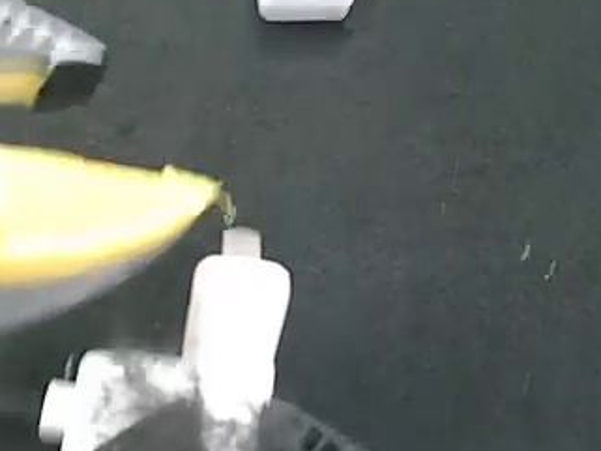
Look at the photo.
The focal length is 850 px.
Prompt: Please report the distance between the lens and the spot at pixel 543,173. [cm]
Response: 26.1 centimeters

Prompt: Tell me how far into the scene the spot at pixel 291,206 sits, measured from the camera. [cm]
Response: 24.5 centimeters

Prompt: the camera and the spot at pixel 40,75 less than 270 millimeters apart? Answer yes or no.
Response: Yes

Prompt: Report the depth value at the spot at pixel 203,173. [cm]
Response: 24.5 centimeters

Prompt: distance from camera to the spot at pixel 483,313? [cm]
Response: 24.2 centimeters

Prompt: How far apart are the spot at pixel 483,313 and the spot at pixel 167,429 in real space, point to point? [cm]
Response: 14.3 centimeters

